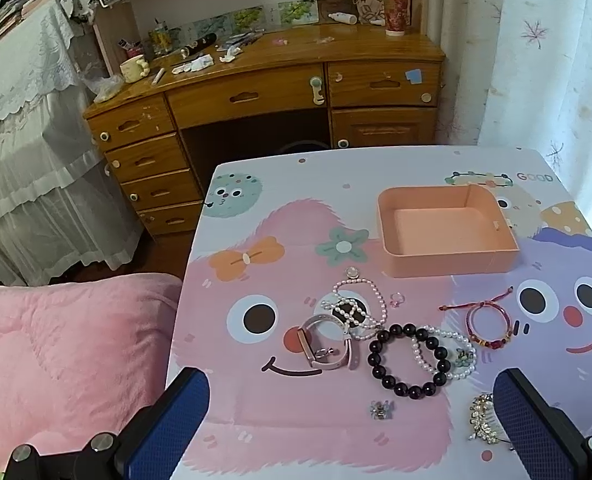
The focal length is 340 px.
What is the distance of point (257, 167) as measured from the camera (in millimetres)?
624

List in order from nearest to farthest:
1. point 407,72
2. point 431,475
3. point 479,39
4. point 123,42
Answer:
point 431,475, point 479,39, point 407,72, point 123,42

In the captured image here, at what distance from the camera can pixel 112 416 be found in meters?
0.485

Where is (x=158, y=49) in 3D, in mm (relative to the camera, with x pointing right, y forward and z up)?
(-615, 1203, 824)

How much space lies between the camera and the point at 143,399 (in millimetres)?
526

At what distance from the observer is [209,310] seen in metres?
0.433

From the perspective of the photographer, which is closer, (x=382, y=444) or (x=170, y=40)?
(x=382, y=444)

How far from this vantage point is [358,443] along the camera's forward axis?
0.293 meters

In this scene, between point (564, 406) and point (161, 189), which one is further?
point (161, 189)

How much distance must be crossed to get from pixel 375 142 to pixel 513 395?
1.049 meters

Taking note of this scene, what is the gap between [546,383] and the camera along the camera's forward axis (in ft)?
0.924

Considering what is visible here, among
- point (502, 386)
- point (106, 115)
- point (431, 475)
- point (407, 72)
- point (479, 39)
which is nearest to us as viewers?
point (502, 386)

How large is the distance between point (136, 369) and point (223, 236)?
315 mm

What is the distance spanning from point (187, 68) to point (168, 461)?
43.23 inches

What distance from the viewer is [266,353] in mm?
380

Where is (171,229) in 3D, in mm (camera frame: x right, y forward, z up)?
(-538, 1386, 53)

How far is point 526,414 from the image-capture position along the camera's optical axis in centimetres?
7.0

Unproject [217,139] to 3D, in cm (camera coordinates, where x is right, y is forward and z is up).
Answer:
(-32.1, 129.1, 40.2)

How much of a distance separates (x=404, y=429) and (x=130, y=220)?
140.3 centimetres

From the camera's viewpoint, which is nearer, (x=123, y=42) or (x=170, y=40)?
(x=123, y=42)

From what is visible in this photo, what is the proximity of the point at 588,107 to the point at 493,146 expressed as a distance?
0.286m

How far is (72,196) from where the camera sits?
3.537 ft

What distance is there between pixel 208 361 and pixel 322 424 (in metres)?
0.158
